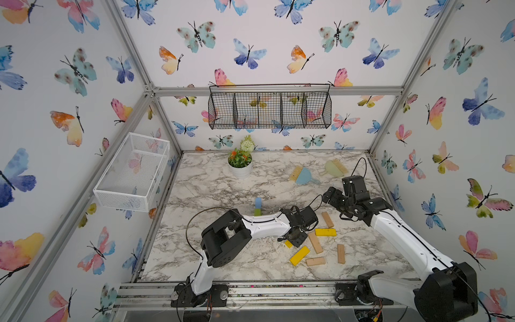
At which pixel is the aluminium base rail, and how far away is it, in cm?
(252, 293), 76.6 cm
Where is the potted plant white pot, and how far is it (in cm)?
(240, 160), 97.6 cm
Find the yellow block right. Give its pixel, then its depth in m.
(319, 231), 0.908 m
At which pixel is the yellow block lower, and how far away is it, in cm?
(299, 255), 84.4 cm
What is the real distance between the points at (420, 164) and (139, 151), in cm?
118.9
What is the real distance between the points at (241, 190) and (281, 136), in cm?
39.3
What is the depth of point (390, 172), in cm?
109.7
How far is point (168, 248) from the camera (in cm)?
86.8
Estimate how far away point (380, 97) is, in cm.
100.6
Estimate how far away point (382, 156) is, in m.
1.169
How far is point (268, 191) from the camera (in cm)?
105.4
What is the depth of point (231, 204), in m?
1.005
